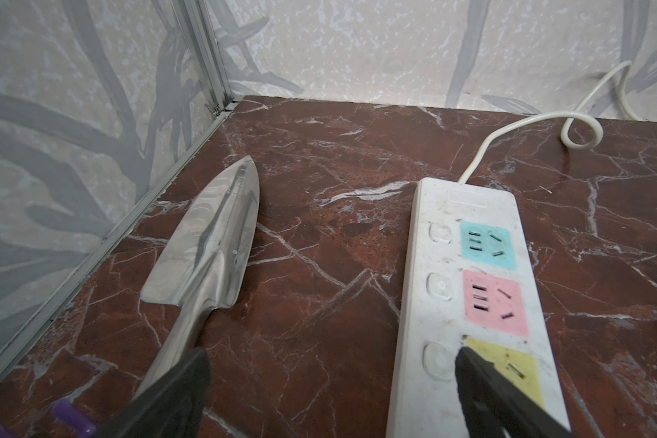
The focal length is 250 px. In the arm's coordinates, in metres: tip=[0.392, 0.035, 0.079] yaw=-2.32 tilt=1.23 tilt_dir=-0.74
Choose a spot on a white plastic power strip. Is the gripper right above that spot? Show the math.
White plastic power strip: at (478, 199)
Going straight down, the gripper lands at: (335, 401)
Error right in the image ≈ 0.121 m
Error up in the image ≈ 0.125 m
Image right, in the arm's axes = (cos(yaw), sin(yaw)) = (cos(-2.32), sin(-2.32)) = (-0.681, -0.732)
Image up, in the arm's axes = (-sin(yaw), cos(yaw)) = (0.732, -0.681)
Move = error right × image right + error up × image up = 0.121 × (-0.681, -0.732) + 0.125 × (0.732, -0.681) = (0.009, -0.174) m
New position = tip + move = (0.392, 0.035) + (0.009, -0.174) = (0.401, -0.139) m
Distance to move = √(0.009² + (-0.174)²) = 0.174 m
Lined up (within 0.02 m)? 0.174 ≥ 0.02, so no
